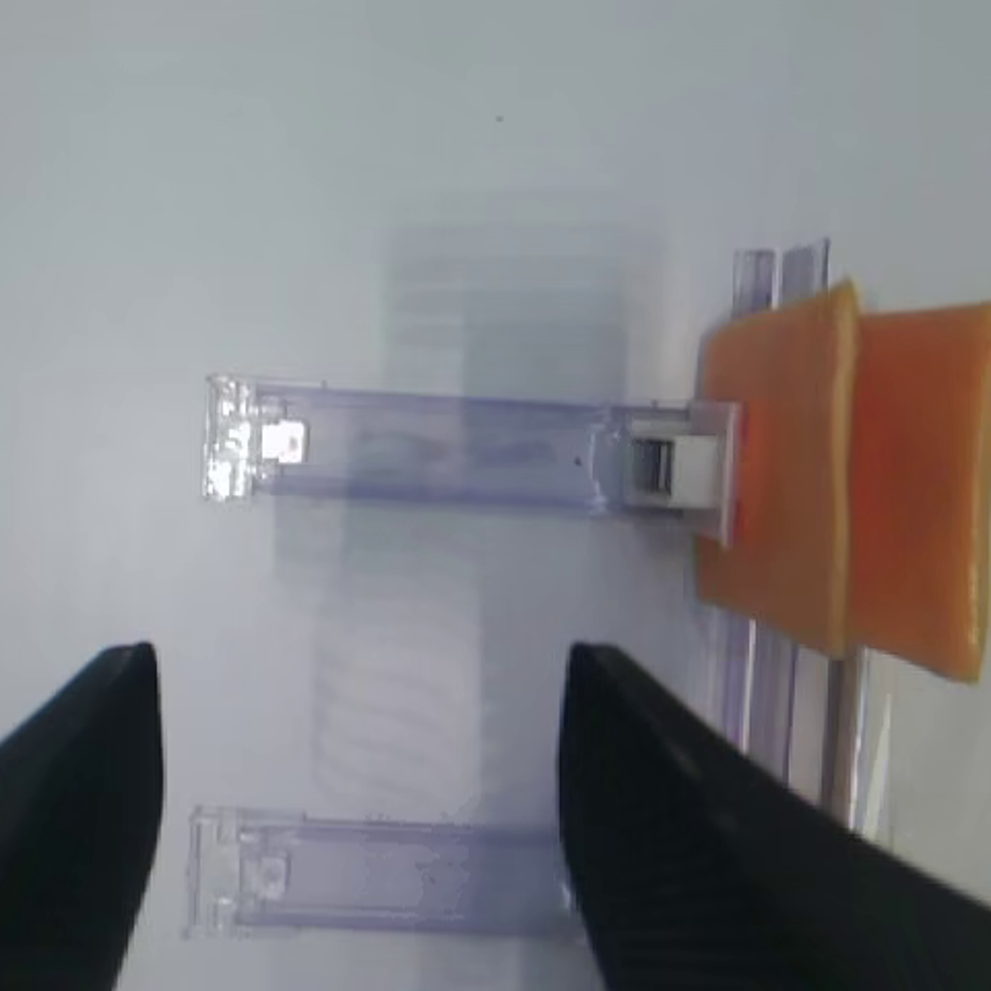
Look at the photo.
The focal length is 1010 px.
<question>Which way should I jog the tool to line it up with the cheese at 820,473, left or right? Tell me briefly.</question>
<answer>Easy: right.</answer>
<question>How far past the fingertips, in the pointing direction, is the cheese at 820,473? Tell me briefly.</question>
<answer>About 111 mm along the axis.</answer>
